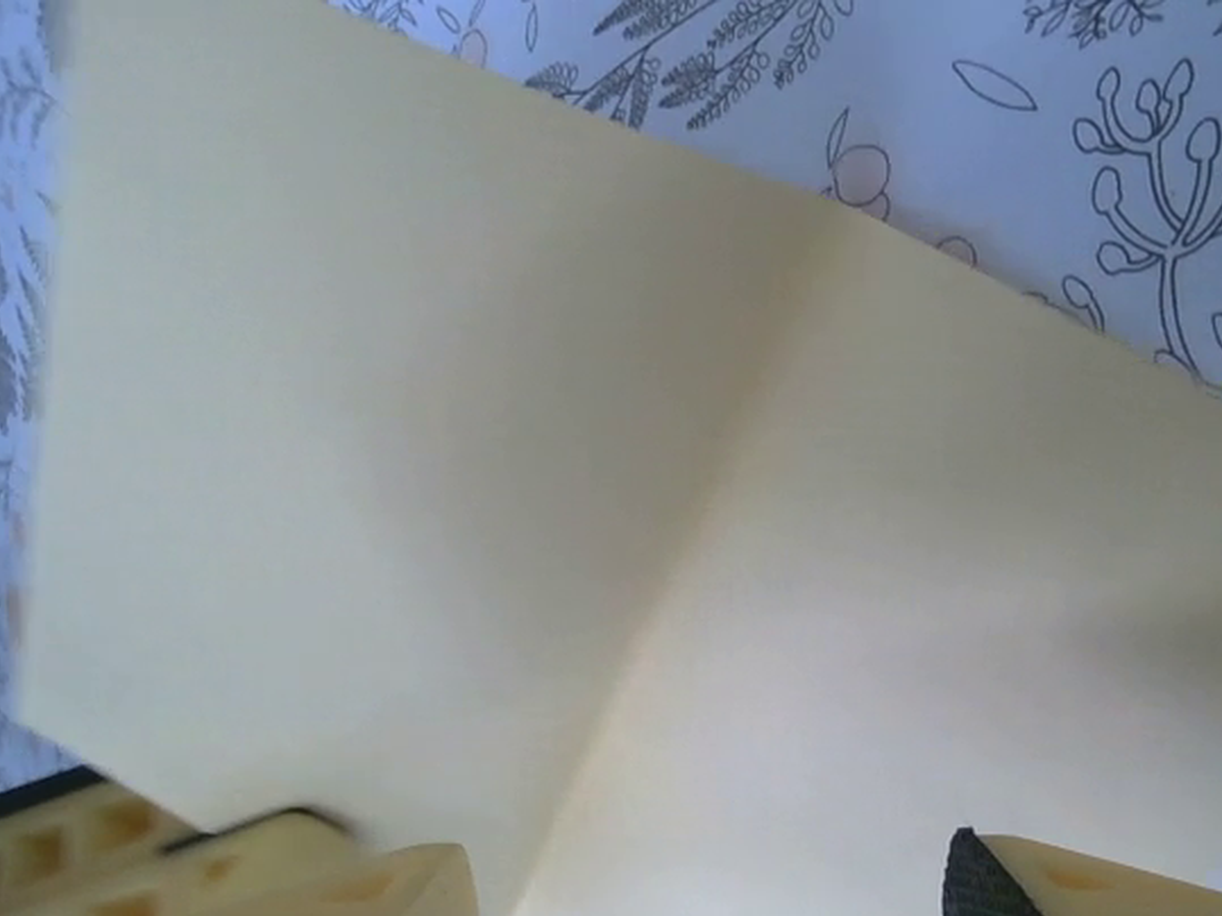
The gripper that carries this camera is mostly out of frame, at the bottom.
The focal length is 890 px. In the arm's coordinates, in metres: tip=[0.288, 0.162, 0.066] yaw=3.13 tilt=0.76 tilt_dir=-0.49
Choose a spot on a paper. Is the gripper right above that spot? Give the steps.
Paper: pixel (1003, 577)
Where the gripper would land: (946, 740)
Offset right in the image ≈ 0.009 m
Offset up in the image ≈ 0.025 m
Image right, in the arm's axes = (cos(yaw), sin(yaw)) = (cos(3.13), sin(3.13)) = (-1.000, 0.012)
Image up, in the arm's axes = (-sin(yaw), cos(yaw)) = (-0.012, -1.000)
Move = offset right × image right + offset up × image up = 0.009 × (-1.000, 0.012) + 0.025 × (-0.012, -1.000) = (-0.009, -0.025) m
Target = tip + move = (0.288, 0.162) + (-0.009, -0.025) = (0.279, 0.137) m
Length of the move = √((-0.009)² + (-0.025)²) = 0.027 m
Lined up (within 0.02 m)? 0.027 ≥ 0.02, so no
